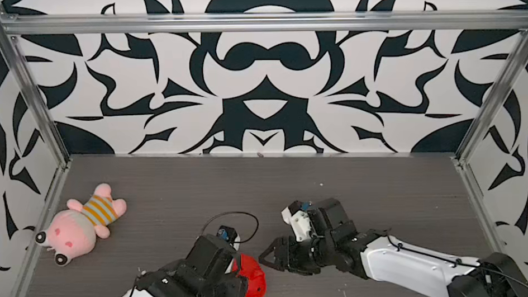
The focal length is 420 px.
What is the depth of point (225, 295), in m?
0.737
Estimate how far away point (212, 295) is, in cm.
68.6
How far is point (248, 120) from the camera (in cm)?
117.2
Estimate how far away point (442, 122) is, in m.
1.197
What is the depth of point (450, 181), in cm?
122.0
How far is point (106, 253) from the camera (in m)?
1.017
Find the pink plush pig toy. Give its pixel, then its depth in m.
(75, 230), 0.977 m
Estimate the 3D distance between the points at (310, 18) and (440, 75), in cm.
37.9
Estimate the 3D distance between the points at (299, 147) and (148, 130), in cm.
44.0
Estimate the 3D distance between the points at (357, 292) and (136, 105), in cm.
74.1
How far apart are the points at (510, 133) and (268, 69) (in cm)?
63.0
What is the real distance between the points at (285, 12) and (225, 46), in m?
0.161
